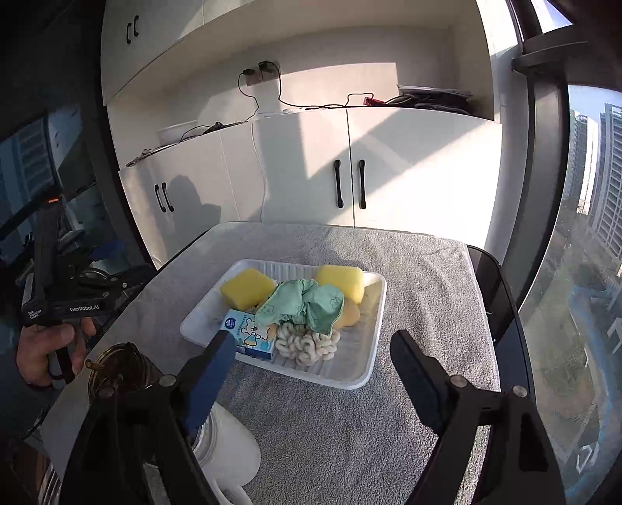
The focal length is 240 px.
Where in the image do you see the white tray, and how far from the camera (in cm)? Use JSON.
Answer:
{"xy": [346, 369], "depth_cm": 26.7}

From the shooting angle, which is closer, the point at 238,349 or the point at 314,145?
the point at 238,349

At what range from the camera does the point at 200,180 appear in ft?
2.38

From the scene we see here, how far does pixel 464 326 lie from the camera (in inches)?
11.40

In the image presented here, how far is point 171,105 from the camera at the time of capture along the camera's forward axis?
0.95 meters

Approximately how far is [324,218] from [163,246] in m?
0.88

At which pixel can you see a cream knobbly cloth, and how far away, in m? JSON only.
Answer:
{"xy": [307, 344], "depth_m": 0.266}

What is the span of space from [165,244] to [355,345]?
3.597 ft

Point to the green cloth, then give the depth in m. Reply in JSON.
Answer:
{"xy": [305, 303], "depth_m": 0.281}

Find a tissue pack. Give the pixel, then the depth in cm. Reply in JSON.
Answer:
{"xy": [249, 336], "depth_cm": 28.7}

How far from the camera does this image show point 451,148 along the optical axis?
1.421ft

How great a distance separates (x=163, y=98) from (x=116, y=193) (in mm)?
618

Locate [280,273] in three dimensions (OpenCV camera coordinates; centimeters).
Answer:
(-5.6, 0.6, 42.0)

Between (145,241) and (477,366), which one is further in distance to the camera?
(145,241)

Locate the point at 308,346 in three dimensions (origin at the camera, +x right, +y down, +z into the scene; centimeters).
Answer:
(-0.4, 8.7, 26.1)

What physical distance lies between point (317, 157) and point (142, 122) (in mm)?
1124

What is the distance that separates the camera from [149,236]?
3.422ft

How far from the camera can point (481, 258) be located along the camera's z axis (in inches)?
16.53

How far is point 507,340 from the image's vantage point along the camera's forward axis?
25.6cm

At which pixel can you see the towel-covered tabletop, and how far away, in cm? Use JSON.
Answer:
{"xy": [420, 280], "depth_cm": 38.2}

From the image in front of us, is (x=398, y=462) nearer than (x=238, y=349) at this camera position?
Yes

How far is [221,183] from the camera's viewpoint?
70.7cm
